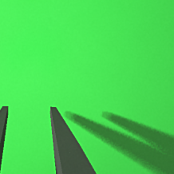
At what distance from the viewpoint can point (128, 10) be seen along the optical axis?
0.161 meters

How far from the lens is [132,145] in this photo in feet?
0.737

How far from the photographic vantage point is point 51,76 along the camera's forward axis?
6.72 inches

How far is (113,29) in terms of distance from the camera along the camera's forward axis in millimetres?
165

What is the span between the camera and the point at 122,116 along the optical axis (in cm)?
20.5
